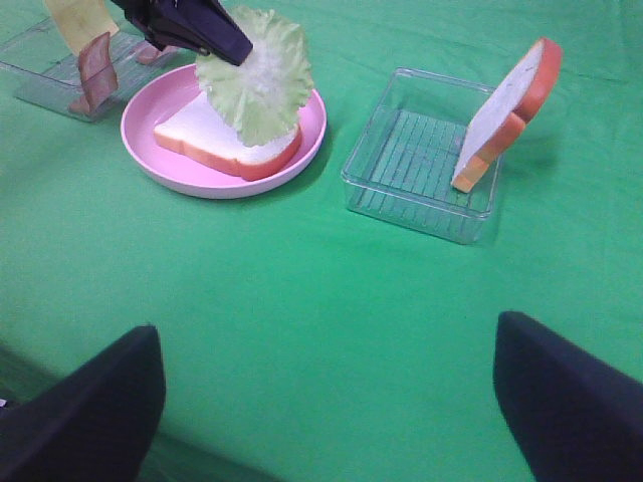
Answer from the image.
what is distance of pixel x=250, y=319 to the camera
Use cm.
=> about 39.8 centimetres
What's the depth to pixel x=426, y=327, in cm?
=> about 39.8 centimetres
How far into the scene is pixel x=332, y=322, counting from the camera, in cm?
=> about 39.9 centimetres
